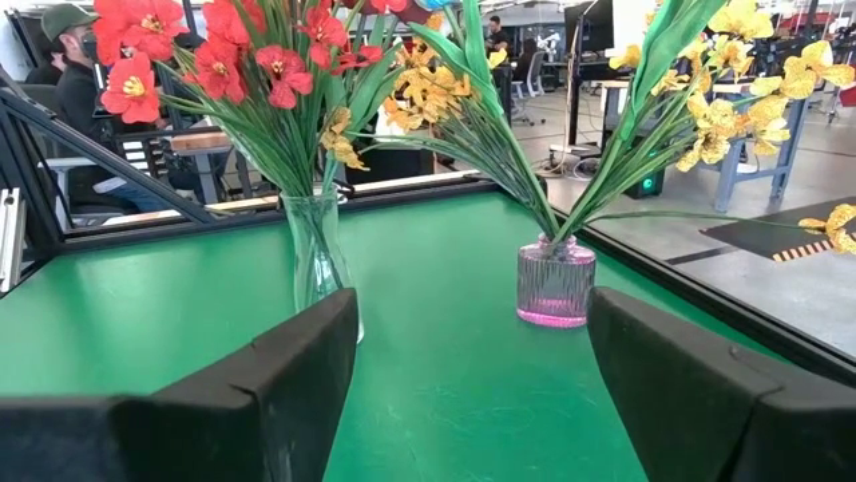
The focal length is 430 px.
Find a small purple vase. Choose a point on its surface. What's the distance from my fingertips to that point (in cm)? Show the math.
Where the fingertips would meet: at (470, 311), depth: about 10.9 cm
Small purple vase: at (554, 265), depth: about 38.0 cm
Forward = object depth - fingertip depth = 38.0 - 10.9 = 27.1 cm
Right of the fingertips: about 10.1 cm
Down from the fingertips: about 0.6 cm
Distance = sqrt(forward^2 + right^2 + down^2) = sqrt(27.1^2 + 10.1^2 + 0.6^2) = 28.9 cm
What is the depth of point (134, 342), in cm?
40.9
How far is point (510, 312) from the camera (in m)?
0.425
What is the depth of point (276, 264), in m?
0.566
